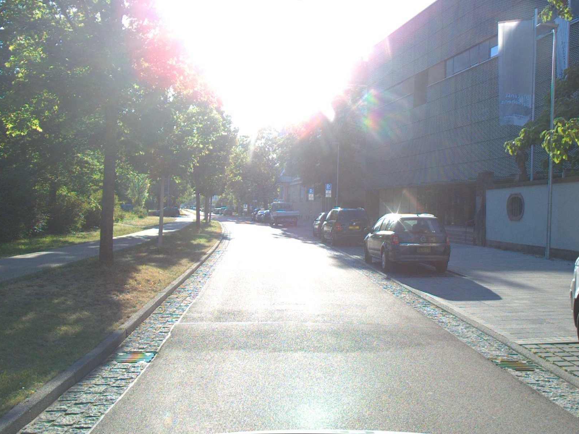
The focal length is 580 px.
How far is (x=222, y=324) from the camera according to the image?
26.7 feet

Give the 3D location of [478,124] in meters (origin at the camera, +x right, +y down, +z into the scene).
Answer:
(11.24, -5.25, 34.55)

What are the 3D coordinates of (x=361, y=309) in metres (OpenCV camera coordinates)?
(1.17, 1.42, 9.44)

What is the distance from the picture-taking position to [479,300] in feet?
35.3

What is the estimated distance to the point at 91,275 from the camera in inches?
432

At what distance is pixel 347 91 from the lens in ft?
179

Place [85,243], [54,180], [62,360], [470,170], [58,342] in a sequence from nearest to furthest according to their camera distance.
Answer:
[62,360]
[58,342]
[85,243]
[54,180]
[470,170]

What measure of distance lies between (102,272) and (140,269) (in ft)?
4.36

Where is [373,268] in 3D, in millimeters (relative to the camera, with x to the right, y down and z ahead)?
(2404, 1403, 16739)

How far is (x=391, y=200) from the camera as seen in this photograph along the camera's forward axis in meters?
48.9

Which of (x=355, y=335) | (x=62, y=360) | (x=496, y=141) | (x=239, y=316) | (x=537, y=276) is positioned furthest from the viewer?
(x=496, y=141)

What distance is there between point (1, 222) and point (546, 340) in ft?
53.6

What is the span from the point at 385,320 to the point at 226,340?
2626 mm

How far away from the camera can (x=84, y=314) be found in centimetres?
808

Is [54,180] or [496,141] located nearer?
[54,180]

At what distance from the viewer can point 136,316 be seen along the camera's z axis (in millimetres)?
8304

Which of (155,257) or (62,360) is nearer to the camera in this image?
(62,360)

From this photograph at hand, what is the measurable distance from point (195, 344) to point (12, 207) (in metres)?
14.3

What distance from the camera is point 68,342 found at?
22.0 feet

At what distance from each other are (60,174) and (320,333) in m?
22.7

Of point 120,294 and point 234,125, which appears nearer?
point 120,294

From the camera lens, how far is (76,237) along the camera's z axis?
941 inches

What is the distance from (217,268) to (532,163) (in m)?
15.3
